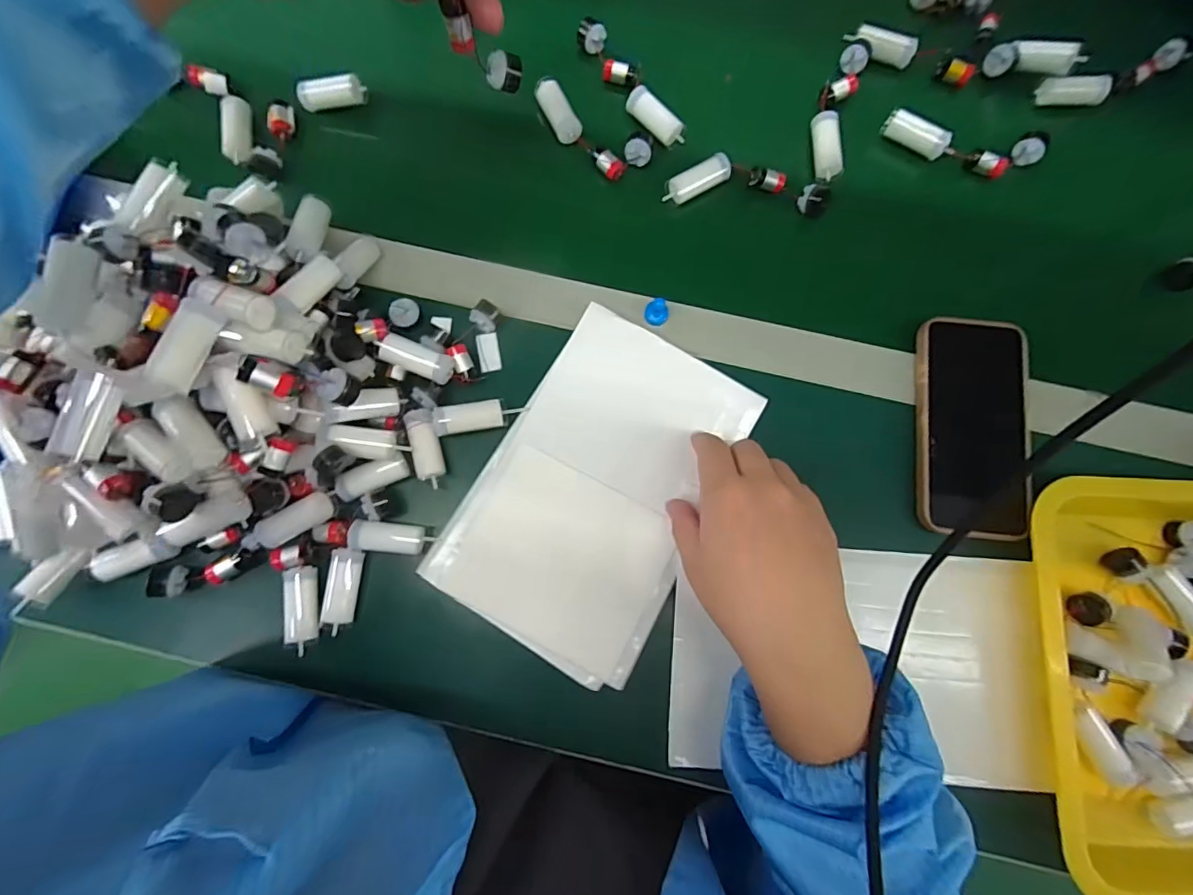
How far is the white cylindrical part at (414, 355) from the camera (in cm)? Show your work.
Opposite edges: (376, 342), (453, 374)
Real size ≈ 5.9 cm
Size in the image = √((453 - 376)² + (374 - 342)²) = 83 px
Focal length ≈ 510 px
Distance from the camera = focal length · real size / size in the image = 510 · 5.9 / 83 = 36.3 cm
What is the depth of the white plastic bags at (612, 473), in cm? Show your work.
Opposite edges: (683, 350), (514, 640)
Real size ≈ 24.5 cm
Size in the image = √((683 - 514)² + (640 - 350)²) = 336 px
Distance from the camera = focal length · real size / size in the image = 510 · 24.5 / 336 = 37.2 cm
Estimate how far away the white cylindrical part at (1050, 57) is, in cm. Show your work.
Opposite edges: (1017, 56), (1087, 58)
Real size ≈ 5.8 cm
Size in the image = √((1087 - 1017)² + (58 - 56)²) = 70 px
Distance from the camera = focal length · real size / size in the image = 510 · 5.8 / 70 = 42.3 cm
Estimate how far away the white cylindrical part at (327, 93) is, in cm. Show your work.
Opposite edges: (296, 98), (366, 87)
Real size ≈ 5.7 cm
Size in the image = √((366 - 296)² + (98 - 87)²) = 71 px
Distance from the camera = focal length · real size / size in the image = 510 · 5.7 / 71 = 40.9 cm
